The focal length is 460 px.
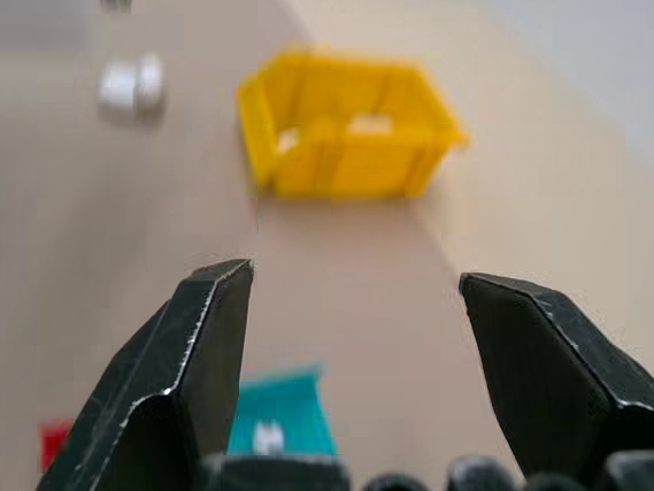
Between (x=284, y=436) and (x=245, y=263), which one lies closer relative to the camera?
(x=245, y=263)

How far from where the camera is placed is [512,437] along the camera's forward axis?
0.254ft

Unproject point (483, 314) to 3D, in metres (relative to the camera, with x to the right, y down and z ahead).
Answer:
(0.031, 0.014, 0.090)

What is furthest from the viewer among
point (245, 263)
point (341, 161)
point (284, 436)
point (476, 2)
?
point (476, 2)

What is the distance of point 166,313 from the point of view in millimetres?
68

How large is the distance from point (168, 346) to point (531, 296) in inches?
2.23

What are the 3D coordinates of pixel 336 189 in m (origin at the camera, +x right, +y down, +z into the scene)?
(0.008, -0.048, 0.393)

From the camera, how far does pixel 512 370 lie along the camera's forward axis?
0.077 m

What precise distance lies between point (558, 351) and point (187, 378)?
5.2 centimetres

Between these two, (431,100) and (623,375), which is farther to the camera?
(431,100)

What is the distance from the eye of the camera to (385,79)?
0.421 m

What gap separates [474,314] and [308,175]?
0.938 ft

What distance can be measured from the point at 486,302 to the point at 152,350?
0.061m

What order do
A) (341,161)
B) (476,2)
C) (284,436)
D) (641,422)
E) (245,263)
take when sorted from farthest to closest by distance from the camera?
(476,2), (341,161), (284,436), (245,263), (641,422)

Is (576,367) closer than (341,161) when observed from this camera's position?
Yes

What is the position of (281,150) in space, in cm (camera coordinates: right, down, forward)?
(-3.5, -7.3, 34.9)

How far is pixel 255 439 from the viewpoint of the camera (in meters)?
0.240

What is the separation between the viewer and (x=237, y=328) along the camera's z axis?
3.17 inches

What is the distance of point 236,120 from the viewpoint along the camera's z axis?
0.446 metres

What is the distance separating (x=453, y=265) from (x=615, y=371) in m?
0.336

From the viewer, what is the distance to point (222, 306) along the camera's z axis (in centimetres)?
7.2

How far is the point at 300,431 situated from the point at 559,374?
0.210 m

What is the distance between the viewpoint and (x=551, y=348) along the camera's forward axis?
6.6 cm
